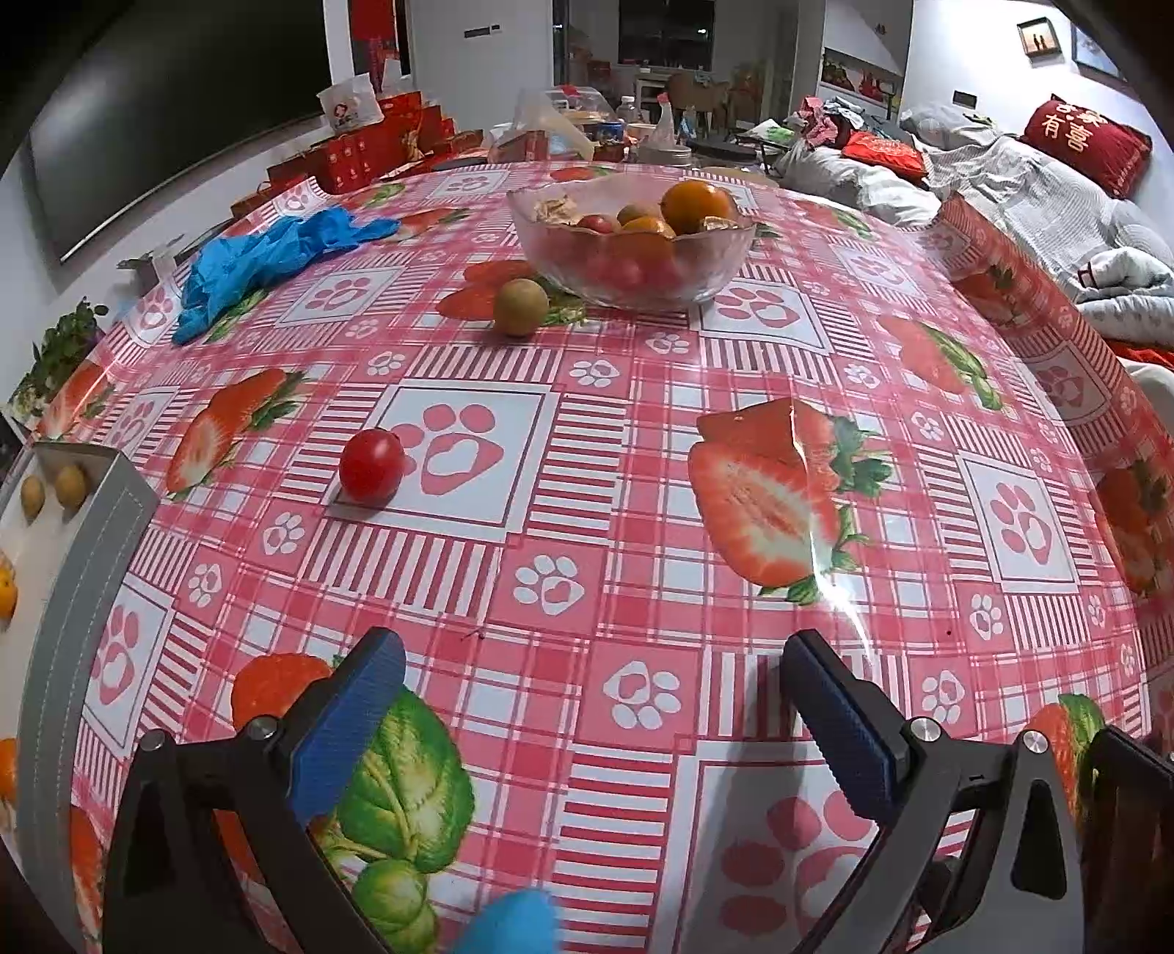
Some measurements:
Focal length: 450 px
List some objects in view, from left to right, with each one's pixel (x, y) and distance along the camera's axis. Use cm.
orange fruit: [271, 684]; 10.3 cm
red cherry tomato: [372, 468]; 12.9 cm
brown round fruit: [521, 306]; 18.1 cm
brown round fruit: [599, 224]; 19.6 cm
brown round fruit: [631, 211]; 22.5 cm
clear glass bowl: [645, 271]; 18.1 cm
orange fruit: [647, 224]; 19.6 cm
orange fruit: [684, 206]; 20.0 cm

